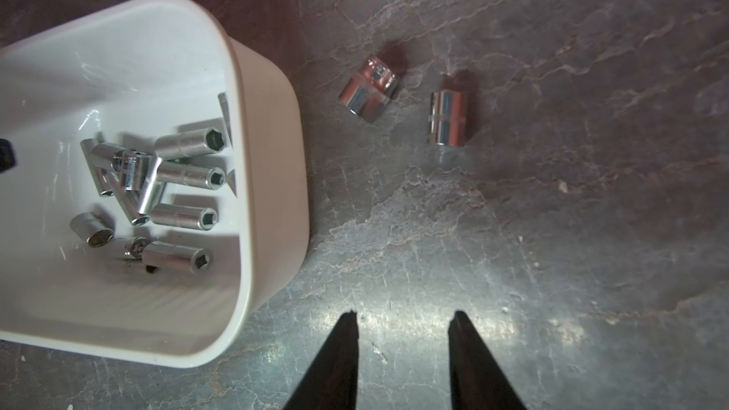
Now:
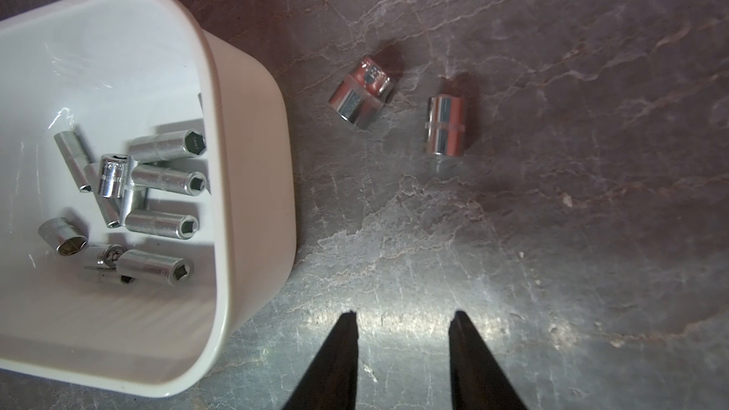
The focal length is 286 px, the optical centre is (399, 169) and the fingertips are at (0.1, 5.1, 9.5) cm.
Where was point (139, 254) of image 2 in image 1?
[162, 245]
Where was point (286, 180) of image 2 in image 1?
[300, 173]
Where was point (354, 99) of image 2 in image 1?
[362, 94]
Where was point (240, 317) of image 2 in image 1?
[259, 299]
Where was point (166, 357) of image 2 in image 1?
[191, 334]
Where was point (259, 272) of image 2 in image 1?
[277, 259]
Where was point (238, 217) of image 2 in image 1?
[260, 203]
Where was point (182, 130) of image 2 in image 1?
[203, 129]
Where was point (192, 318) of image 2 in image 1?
[213, 303]
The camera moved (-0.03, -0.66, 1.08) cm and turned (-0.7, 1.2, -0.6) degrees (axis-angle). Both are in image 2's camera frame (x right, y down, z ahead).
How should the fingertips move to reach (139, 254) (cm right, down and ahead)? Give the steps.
Same point in image 1: (162, 245)
Lens distortion: small
Without the rotation = (162, 245) rotated by (0.7, -1.2, 0.6) degrees = (152, 240)
Parallax in y = 240 - 254 = -14 px
Pixels from centre = 240 - 169 = 71 px
Depth = (focal length · move down - pixels from centre · move ahead) / parallax = (286 · (-0.66) - 71 · 1.08) / (-14) = (-188.76 - 76.68) / (-14) = -265.44 / (-14) = 19.0 cm
Right of the camera ≈ -17.3 cm
Down from the camera ≈ 5.3 cm
From the fingertips = (right, down, depth) - fingertips = (-17.3, 5.3, 19.0) - (0.1, 5.1, 9.5) = (-17.4, 0.2, 9.5) cm
If I closed now, would that point be between the fingertips? no
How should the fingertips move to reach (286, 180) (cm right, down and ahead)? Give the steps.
Same point in image 1: (300, 173)
Lens distortion: small, but non-square pixels can throw off triangulation
Depth ≈ 15.9 cm
Right of the camera = (x - centre x) · depth / focal length = (286 - 399) · 15.9 / 286 = -6.3 cm
Down from the camera = (y - centre y) · depth / focal length = (180 - 169) · 15.9 / 286 = 0.6 cm
From the fingertips = (right, down, depth) - fingertips = (-6.3, 0.6, 15.9) - (0.1, 5.1, 9.5) = (-6.4, -4.5, 6.4) cm
If I closed now, would that point be between the fingertips? no
